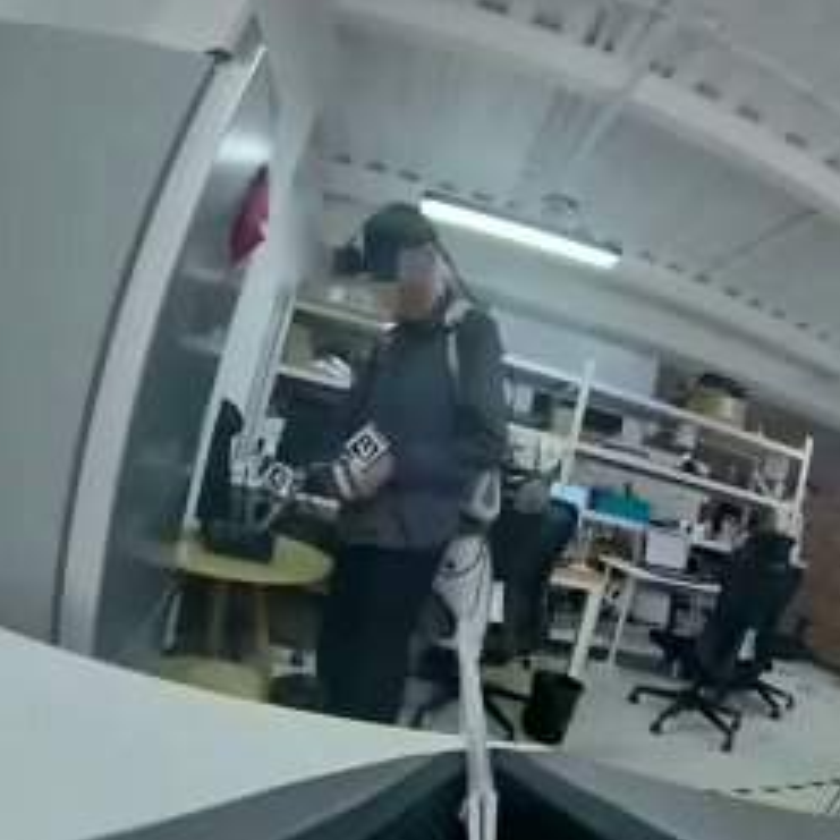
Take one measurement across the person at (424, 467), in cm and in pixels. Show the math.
Actual size: about 38.9 cm
Opposite edges: (330, 455), (492, 477)
Apparent size = sqrt((492 - 330)^2 + (477 - 455)^2) = 163 px
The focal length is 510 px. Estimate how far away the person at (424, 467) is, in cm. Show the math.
Distance from the camera = focal length * actual size / apparent size = 510 * 38.9 / 163 = 121.7 cm
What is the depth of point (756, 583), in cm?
245.1
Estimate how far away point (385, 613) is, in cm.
126.0
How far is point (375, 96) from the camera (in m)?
2.447
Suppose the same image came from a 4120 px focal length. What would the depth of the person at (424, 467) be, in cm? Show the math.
Distance from the camera = focal length * actual size / apparent size = 4120 * 38.9 / 163 = 983.2 cm
